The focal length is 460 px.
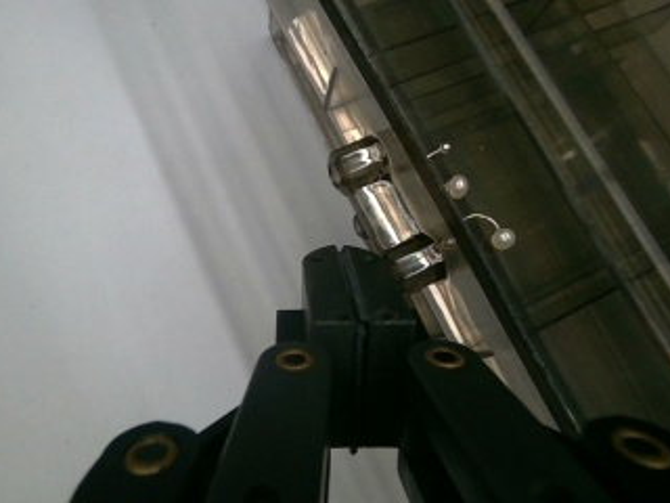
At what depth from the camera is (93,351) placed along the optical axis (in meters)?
0.16

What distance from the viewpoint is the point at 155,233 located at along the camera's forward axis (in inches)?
7.02

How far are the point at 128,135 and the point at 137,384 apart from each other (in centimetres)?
10.2

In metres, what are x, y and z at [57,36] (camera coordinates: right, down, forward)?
(-0.123, -0.096, 0.192)

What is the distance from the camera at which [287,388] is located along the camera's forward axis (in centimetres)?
6.4

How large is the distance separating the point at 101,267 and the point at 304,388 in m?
0.14

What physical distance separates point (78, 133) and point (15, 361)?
0.09 metres

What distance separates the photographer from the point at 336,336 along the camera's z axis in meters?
0.08

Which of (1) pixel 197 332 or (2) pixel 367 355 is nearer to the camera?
(2) pixel 367 355

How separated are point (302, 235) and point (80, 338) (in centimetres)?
9.4

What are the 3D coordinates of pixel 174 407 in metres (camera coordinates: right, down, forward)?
(-0.059, 0.058, 0.164)

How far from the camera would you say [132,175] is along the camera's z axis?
18.2 centimetres

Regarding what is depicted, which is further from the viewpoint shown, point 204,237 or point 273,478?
point 204,237

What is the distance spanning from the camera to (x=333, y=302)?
82mm

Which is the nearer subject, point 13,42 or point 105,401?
point 105,401

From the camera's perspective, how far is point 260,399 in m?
0.06

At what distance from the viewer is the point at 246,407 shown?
0.06 meters
